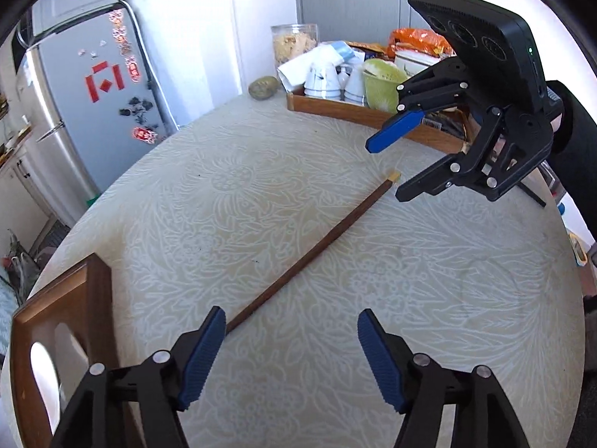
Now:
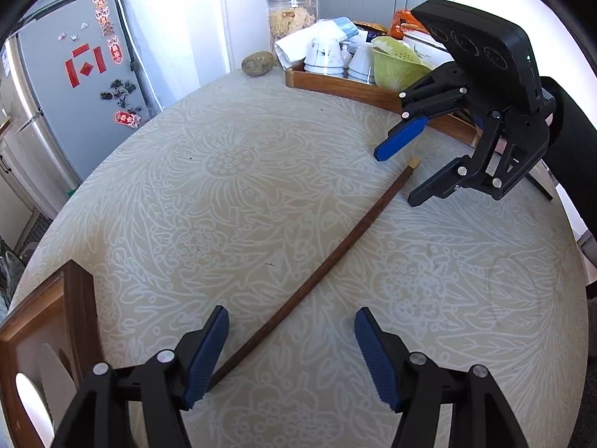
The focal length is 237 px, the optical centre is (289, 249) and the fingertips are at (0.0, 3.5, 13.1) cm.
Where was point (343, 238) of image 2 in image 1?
[318, 240]
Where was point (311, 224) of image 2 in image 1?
[293, 230]
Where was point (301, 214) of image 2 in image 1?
[286, 221]
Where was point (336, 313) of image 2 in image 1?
[306, 302]
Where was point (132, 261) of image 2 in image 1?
[146, 257]
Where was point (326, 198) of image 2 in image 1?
[308, 209]
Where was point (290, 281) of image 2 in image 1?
[271, 275]
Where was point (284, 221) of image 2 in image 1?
[271, 227]
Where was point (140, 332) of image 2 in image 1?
[148, 313]
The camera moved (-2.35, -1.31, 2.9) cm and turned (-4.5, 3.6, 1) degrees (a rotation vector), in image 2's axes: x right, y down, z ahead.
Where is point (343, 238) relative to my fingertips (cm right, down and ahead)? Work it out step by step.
In image 1: (318, 240)
Lens distortion: small
Without the rotation = (318, 240) rotated by (4.5, -3.6, -1) degrees = (303, 221)
Disparity in x = 303 - 343 = -40 px
Pixels from centre = 303 - 289 = 14 px
Depth = (focal length * move right - pixels from centre * move ahead) / disparity = (237 * (-2.35) - 14 * 2.9) / (-40) = (-556.95 - 40.6) / (-40) = -597.55 / (-40) = 14.9 cm
Right of the camera = (x - centre x) * depth / focal length = (343 - 289) * 14.9 / 237 = 3.4 cm
Down from the camera = (y - centre y) * depth / focal length = (238 - 249) * 14.9 / 237 = -0.7 cm
From the fingertips = (right, down, depth) - fingertips = (3.4, -0.7, 14.9) - (0.0, 3.5, 13.1) = (3.4, -4.2, 1.8) cm
Between the fingers? no
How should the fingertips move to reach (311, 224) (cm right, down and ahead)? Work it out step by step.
In image 1: (293, 230)
Lens distortion: small
Without the rotation = (293, 230) rotated by (4.5, -3.6, -1) degrees = (278, 211)
Disparity in x = 278 - 311 = -33 px
Pixels from centre = 278 - 289 = -11 px
Depth = (focal length * move right - pixels from centre * move ahead) / disparity = (237 * (-2.35) - (-11) * 2.9) / (-33) = (-556.95 - (-31.9)) / (-33) = -525.05 / (-33) = 15.9 cm
Right of the camera = (x - centre x) * depth / focal length = (311 - 289) * 15.9 / 237 = 1.5 cm
Down from the camera = (y - centre y) * depth / focal length = (224 - 249) * 15.9 / 237 = -1.7 cm
From the fingertips = (right, down, depth) - fingertips = (1.5, -1.7, 15.9) - (0.0, 3.5, 13.1) = (1.5, -5.2, 2.8) cm
Between the fingers? no
